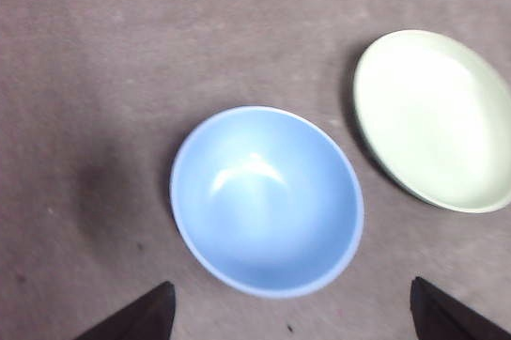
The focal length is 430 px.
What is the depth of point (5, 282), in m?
0.270
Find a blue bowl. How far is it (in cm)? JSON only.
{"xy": [267, 197], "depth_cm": 34.3}
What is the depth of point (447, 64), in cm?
46.7
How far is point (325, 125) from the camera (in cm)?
39.9
